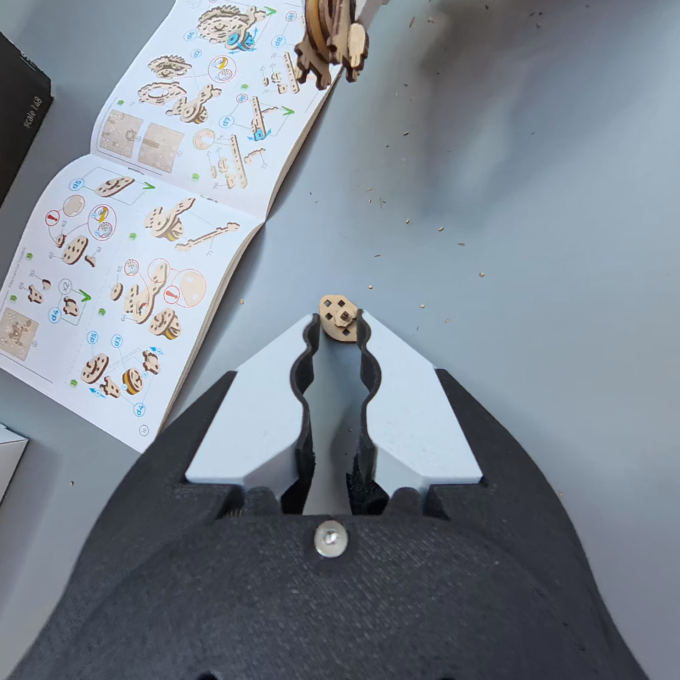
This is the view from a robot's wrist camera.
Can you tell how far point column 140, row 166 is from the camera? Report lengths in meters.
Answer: approximately 0.190 m
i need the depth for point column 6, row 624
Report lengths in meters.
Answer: approximately 0.160 m
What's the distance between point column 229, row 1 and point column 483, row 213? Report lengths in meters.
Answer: approximately 0.234 m
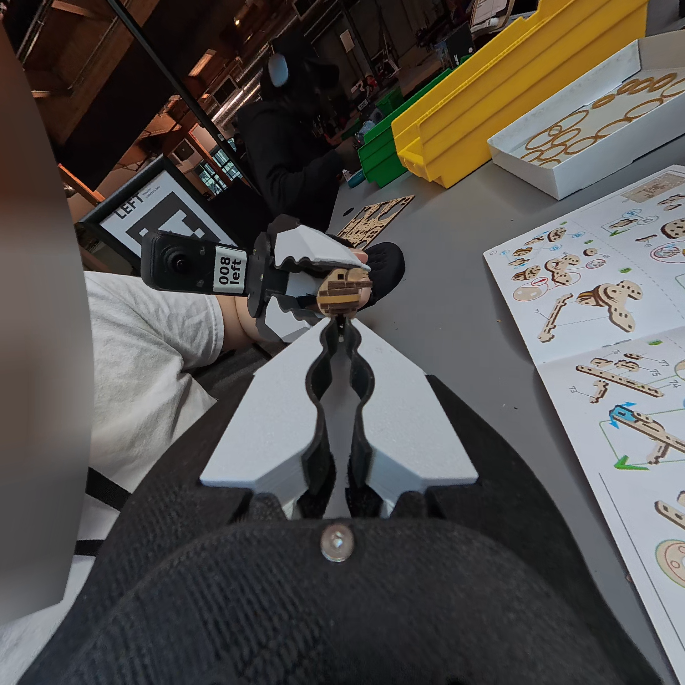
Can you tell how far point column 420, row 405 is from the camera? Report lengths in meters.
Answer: approximately 0.083 m
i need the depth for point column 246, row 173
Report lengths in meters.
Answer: approximately 1.522 m
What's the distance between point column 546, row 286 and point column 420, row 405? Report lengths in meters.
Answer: approximately 0.184 m
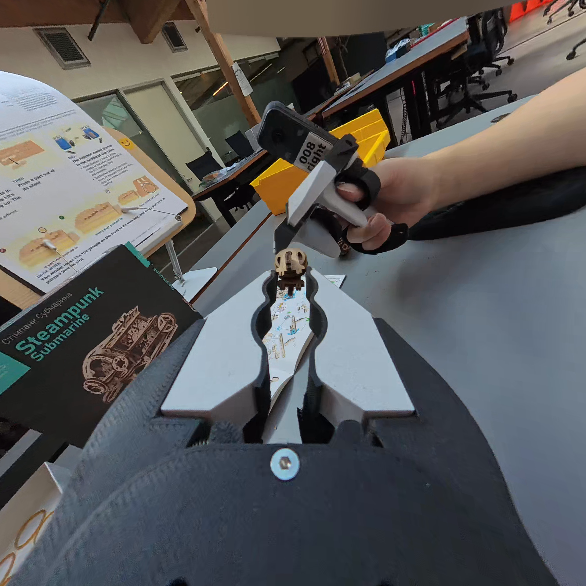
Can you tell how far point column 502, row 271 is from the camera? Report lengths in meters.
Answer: approximately 0.227 m
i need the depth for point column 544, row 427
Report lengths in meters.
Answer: approximately 0.141 m
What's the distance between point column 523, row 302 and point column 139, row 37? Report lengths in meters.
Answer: approximately 6.278 m
